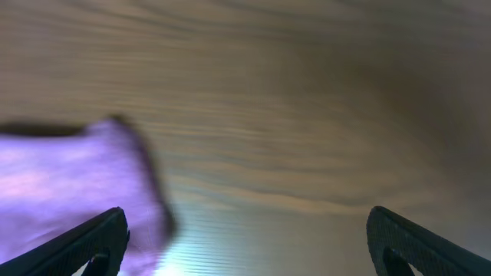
claw tip to the cloth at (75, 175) distance:
27.0 cm
